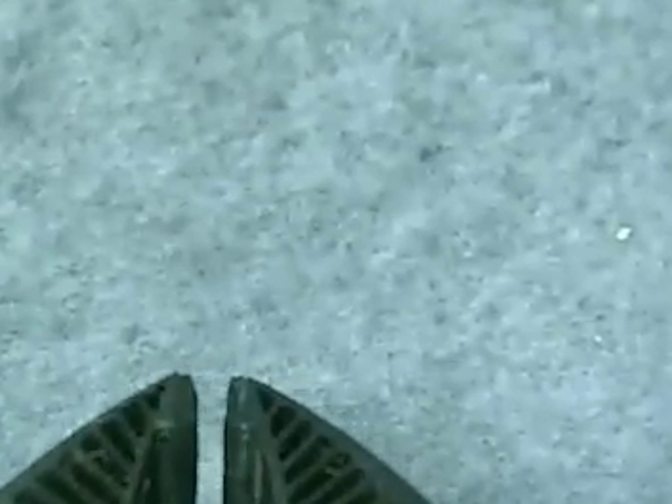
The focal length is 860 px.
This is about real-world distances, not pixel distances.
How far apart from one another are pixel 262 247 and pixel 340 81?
0.030m

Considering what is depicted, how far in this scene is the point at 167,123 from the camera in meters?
0.135

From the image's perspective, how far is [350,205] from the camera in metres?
0.140

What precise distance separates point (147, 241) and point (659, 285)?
8.3cm

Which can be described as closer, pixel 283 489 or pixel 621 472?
pixel 283 489

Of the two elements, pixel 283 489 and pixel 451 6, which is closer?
pixel 283 489

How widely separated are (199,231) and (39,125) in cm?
3.1

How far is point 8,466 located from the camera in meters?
0.148

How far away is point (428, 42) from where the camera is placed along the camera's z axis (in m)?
0.134

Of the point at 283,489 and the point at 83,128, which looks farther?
the point at 83,128

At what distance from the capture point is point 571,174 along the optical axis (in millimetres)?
139

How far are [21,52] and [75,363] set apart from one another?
52mm

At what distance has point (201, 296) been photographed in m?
0.142

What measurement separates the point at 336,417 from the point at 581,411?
0.134 ft

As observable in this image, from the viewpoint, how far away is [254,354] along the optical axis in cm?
14.5

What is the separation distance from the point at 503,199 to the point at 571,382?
0.110 feet

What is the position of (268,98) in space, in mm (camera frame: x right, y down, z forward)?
(-11, -24, 135)

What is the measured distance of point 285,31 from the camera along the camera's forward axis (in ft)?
0.436

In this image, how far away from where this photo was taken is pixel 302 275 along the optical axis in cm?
14.2

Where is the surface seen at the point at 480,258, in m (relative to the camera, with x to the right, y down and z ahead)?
(0.023, 0.001, 0.142)

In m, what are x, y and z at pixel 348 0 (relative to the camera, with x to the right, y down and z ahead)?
(0.002, -0.038, 0.132)
